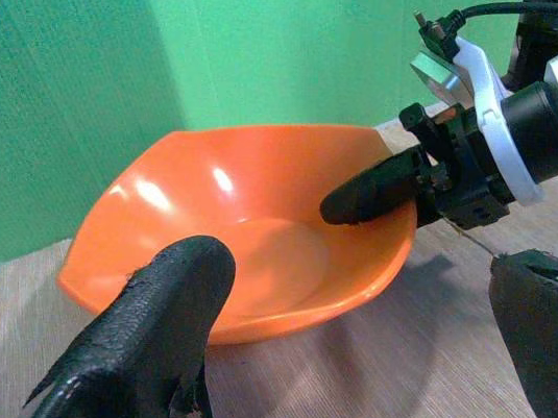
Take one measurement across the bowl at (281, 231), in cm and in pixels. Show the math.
Real span ≈ 18.2 cm
Edges: (70, 249), (415, 220)
Span in pixels = √((415 − 70)² + (249 − 220)²) = 346 px
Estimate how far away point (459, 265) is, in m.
0.269
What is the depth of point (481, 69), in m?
0.207
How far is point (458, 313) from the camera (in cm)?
24.1
